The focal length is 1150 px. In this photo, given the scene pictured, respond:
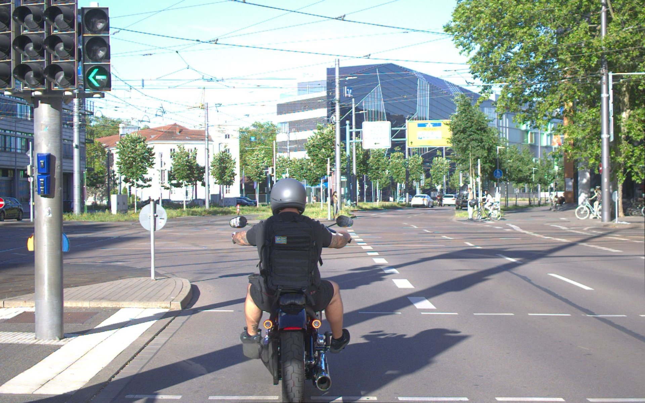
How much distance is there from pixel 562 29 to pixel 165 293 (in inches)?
1865

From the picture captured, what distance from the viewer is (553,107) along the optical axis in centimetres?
6593

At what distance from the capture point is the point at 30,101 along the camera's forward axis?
1105 cm

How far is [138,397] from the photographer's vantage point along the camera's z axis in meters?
8.41

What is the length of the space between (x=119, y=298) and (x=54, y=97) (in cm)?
414

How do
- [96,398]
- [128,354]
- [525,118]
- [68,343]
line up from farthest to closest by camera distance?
[525,118] > [68,343] > [128,354] > [96,398]

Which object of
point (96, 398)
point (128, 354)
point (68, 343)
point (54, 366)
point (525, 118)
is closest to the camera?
point (96, 398)

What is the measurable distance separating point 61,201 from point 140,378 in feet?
9.03

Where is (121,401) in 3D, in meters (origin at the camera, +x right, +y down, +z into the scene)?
(-1.42, 1.45, 8.24)

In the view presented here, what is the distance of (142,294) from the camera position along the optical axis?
15.1 m

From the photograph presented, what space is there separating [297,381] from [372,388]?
1.63 metres

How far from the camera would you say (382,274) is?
2054cm

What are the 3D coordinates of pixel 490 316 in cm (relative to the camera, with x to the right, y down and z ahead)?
(210, 146, 1420)

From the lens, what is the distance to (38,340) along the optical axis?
11.2 metres

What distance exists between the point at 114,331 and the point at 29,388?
140 inches

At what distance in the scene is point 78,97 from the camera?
1099cm

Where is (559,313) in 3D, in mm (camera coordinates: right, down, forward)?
(3022, 1455, 14548)

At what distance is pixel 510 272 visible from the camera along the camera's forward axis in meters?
21.0

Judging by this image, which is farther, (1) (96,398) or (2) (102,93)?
(2) (102,93)

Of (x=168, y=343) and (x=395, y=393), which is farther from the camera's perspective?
(x=168, y=343)

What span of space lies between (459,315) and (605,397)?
562 cm

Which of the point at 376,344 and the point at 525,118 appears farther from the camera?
the point at 525,118

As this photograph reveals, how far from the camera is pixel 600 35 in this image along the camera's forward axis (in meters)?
57.5
